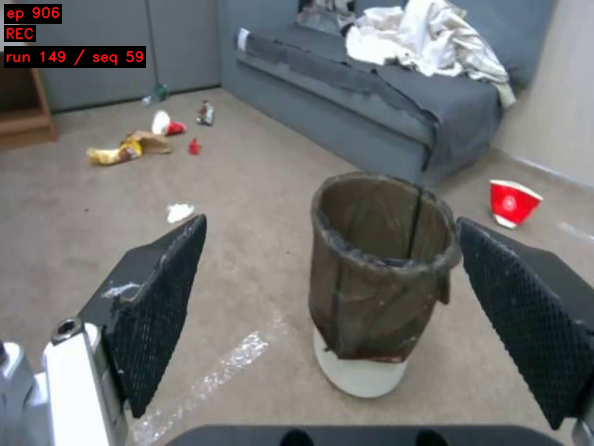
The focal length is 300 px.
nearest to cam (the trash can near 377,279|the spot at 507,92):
trash can near 377,279
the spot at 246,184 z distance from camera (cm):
110.0
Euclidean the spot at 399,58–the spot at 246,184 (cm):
72.5
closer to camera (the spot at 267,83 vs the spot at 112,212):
spot at 112,212
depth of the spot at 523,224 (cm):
104.8
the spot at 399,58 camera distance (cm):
121.1
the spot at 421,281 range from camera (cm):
41.2
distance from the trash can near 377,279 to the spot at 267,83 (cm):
132.6
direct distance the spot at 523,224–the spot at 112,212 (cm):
136.1
